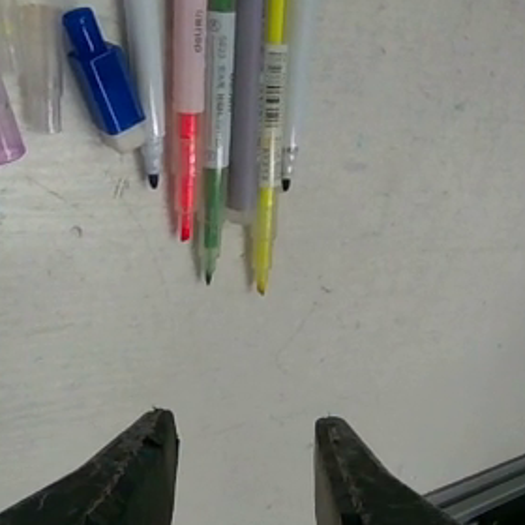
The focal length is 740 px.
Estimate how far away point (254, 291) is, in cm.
29.4
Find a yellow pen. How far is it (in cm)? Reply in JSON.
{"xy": [259, 255], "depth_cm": 27.8}
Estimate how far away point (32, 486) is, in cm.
27.3
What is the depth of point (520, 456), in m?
0.528
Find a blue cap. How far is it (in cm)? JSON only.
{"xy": [98, 60], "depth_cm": 20.0}
